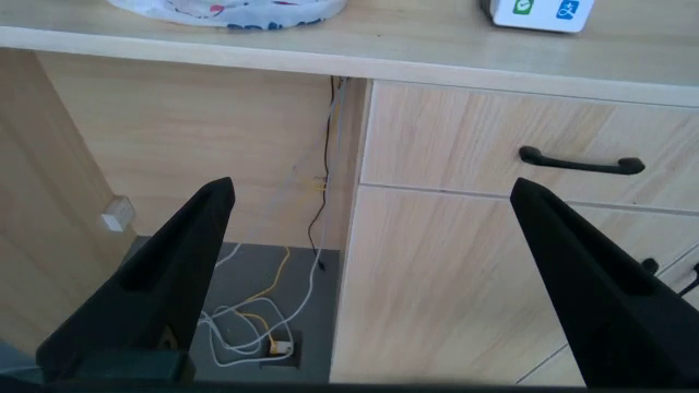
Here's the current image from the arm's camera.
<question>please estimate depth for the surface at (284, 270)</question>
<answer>119.8 cm</answer>
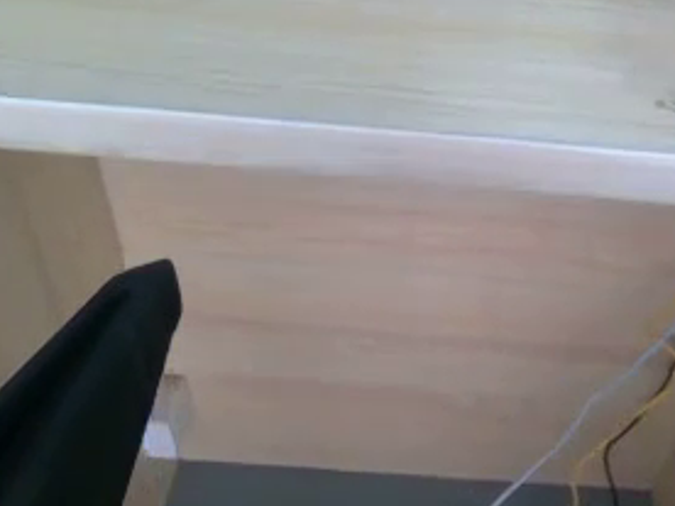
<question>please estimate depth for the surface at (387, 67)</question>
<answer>27.0 cm</answer>
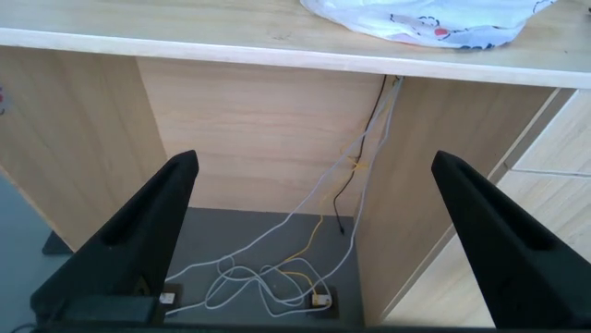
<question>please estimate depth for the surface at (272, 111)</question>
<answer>92.2 cm</answer>
